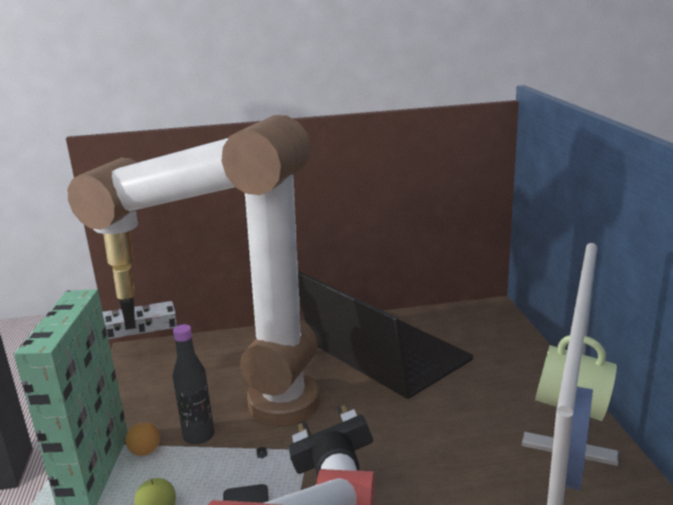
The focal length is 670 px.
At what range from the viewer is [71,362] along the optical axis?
1.049 m

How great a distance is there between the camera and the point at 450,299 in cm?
172.2

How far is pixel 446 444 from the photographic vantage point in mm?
1226

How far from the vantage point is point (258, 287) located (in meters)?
1.220

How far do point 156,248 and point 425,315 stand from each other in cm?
66.5

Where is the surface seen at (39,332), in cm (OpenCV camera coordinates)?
(-45.7, 12.4, 103.7)

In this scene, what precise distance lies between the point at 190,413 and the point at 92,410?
7.10 inches

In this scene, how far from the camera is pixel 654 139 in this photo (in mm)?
1070

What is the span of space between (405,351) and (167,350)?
1.818 ft

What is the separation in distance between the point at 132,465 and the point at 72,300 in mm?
322

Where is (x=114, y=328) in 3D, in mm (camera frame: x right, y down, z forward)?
(-463, 159, 1408)

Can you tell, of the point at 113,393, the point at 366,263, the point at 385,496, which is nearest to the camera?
the point at 385,496

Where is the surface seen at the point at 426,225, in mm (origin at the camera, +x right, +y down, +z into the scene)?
(219, -66, 1631)

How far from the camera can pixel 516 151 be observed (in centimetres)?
158.9

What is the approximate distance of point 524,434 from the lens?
1224 millimetres

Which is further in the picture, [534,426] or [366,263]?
[366,263]

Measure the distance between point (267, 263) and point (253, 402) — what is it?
30.2 centimetres

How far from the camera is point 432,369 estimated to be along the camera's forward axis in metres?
1.427

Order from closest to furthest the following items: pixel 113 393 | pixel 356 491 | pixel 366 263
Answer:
pixel 356 491, pixel 113 393, pixel 366 263

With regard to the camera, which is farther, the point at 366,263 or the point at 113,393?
the point at 366,263

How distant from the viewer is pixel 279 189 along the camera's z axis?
1.140 m

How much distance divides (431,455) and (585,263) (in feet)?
1.493

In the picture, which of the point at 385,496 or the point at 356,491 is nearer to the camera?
the point at 356,491
